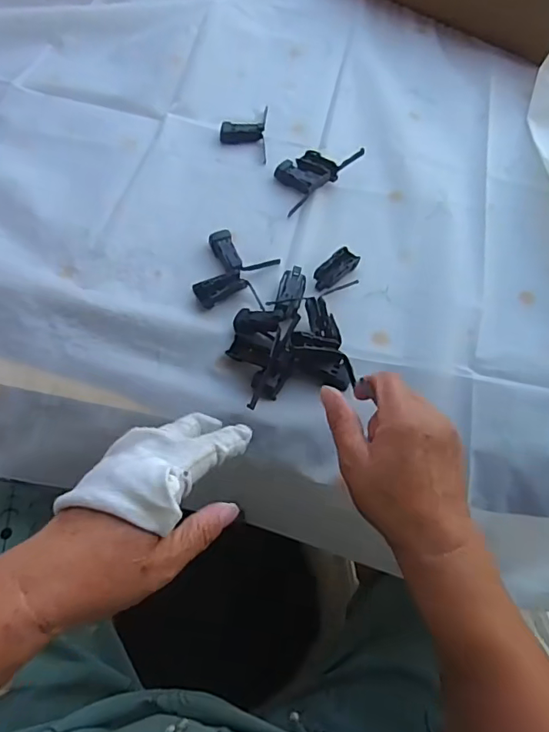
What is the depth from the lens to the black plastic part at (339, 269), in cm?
46.7
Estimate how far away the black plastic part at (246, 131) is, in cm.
55.3
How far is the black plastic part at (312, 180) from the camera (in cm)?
52.2
